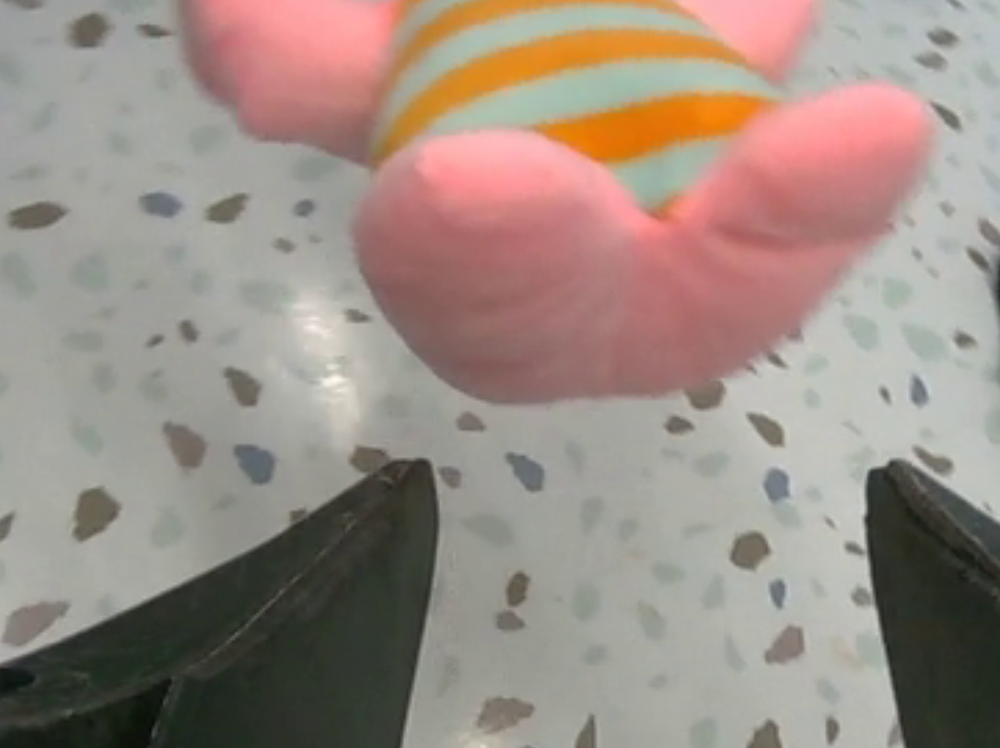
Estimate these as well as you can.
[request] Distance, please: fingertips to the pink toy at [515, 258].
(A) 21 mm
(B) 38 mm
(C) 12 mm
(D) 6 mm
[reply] (B) 38 mm
